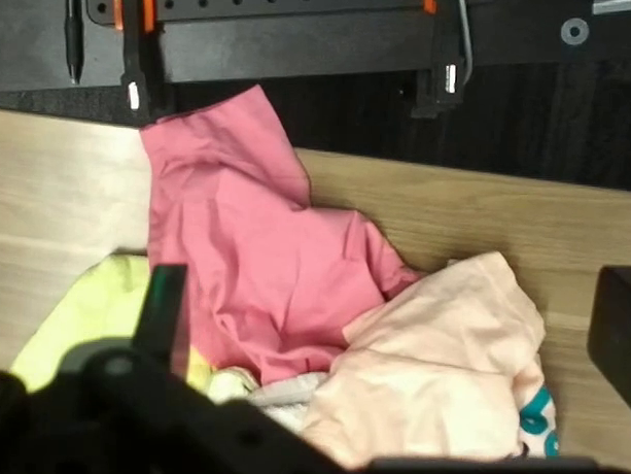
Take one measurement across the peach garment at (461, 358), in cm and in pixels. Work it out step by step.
Physical size ≈ 15.9 cm
Edges: (330, 371), (536, 352)
Apparent size = √((536 - 330)² + (371 - 352)²) = 207 px
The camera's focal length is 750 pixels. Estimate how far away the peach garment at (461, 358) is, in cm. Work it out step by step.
Distance from the camera = focal length · physical size / apparent size = 750 · 15.9 / 207 = 57.6 cm
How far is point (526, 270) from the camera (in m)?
0.623
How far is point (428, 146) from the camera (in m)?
1.310
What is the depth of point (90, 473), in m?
0.114
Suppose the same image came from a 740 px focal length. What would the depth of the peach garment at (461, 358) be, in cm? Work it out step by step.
Distance from the camera = focal length · physical size / apparent size = 740 · 15.9 / 207 = 56.8 cm
